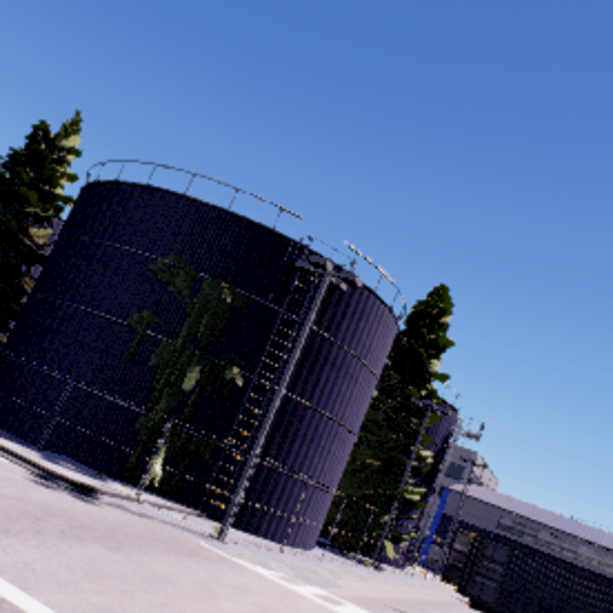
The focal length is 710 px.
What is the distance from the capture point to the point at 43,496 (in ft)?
58.7

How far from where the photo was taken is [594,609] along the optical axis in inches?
1095

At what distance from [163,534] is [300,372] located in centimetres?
1201

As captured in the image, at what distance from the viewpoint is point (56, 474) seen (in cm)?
2160

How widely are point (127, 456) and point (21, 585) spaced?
18733 mm

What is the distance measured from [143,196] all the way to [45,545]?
21103mm

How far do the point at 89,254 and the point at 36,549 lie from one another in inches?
831

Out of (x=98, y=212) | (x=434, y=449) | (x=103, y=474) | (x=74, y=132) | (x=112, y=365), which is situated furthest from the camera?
(x=434, y=449)

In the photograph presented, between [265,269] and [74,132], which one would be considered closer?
[265,269]

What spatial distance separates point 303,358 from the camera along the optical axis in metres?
31.0

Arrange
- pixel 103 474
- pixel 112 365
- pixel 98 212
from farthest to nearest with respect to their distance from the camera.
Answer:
pixel 98 212 → pixel 112 365 → pixel 103 474

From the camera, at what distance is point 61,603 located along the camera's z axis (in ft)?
31.6

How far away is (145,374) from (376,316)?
37.7ft

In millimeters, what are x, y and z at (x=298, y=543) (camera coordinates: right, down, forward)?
(-474, 10898, 32312)

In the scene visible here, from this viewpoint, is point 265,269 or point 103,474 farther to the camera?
point 265,269

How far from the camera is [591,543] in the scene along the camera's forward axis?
70.6 m

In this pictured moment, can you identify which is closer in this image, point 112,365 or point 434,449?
point 112,365

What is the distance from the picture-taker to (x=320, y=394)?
31768mm

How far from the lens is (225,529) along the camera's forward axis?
915 inches

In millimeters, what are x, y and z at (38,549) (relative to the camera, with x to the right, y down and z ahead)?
(-4749, 4283, 12128)

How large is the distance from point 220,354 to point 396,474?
58.5 ft

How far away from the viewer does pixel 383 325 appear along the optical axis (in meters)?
34.9

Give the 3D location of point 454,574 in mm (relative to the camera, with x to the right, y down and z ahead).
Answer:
(5620, 10394, 27489)
